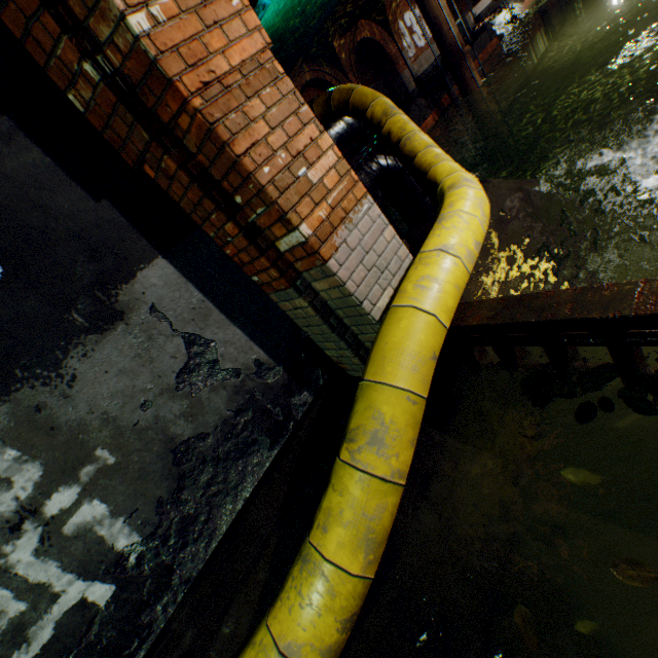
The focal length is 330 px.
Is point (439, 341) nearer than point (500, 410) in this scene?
Yes

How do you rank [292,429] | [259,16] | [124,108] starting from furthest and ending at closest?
[259,16]
[292,429]
[124,108]

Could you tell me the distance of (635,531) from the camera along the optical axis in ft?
5.04

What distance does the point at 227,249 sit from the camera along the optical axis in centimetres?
229

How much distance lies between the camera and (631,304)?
1508 mm

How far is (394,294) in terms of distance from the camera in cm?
241

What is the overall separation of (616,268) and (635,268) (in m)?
0.12

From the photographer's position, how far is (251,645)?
1.68 meters

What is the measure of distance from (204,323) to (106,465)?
39.9 inches

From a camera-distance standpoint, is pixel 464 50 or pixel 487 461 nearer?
pixel 487 461

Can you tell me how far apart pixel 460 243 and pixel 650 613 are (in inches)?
80.1

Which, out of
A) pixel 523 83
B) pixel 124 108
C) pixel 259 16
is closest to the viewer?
pixel 124 108

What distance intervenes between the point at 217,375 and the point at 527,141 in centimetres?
2148

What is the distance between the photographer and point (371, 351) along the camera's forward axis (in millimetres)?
2094

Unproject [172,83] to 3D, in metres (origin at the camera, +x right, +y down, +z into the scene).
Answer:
(-0.75, -1.17, 1.57)

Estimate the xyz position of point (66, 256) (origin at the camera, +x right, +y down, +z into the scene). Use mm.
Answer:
(-1473, -406, 1845)

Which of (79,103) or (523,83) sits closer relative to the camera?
(79,103)

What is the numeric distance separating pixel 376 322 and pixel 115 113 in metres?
1.90

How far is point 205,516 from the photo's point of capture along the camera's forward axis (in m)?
2.24

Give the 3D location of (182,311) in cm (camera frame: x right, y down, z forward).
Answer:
(-98, -12, 221)

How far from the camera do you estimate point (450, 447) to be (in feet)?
7.41

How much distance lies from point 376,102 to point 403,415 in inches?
179

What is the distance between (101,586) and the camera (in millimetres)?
1898
